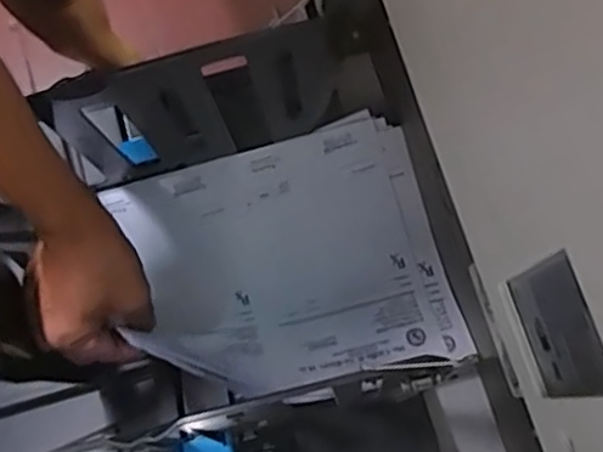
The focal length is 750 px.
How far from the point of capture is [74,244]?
0.466m

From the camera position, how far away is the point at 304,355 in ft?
2.025

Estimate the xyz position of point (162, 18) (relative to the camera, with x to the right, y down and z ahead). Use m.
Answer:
(-0.232, -0.343, 1.213)

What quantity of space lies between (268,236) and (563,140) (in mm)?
432

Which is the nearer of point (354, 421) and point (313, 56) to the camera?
point (313, 56)

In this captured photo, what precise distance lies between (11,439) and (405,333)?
1.233 ft

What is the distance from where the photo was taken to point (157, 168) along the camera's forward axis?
66.0 centimetres

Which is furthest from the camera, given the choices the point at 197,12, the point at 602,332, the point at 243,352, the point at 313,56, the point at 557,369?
the point at 197,12

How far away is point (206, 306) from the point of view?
63.9 cm

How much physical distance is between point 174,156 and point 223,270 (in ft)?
0.353

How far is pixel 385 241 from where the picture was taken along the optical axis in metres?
0.661

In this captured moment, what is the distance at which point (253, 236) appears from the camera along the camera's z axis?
2.161ft

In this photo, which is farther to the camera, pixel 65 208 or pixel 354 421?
pixel 354 421

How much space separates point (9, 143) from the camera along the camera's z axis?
1.407 feet

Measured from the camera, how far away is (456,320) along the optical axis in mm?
636

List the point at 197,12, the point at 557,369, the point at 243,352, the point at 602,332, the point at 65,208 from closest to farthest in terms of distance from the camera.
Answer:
the point at 602,332
the point at 557,369
the point at 65,208
the point at 243,352
the point at 197,12

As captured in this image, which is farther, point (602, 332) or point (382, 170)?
point (382, 170)

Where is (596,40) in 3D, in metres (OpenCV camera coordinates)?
(0.080, -0.051, 0.209)

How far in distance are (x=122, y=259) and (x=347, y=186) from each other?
0.241 metres

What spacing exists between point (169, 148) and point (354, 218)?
0.172 metres

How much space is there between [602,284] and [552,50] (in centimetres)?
7.7

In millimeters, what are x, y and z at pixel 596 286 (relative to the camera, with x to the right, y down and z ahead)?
(96, 19, 254)

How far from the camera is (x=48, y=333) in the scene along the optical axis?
49.6cm
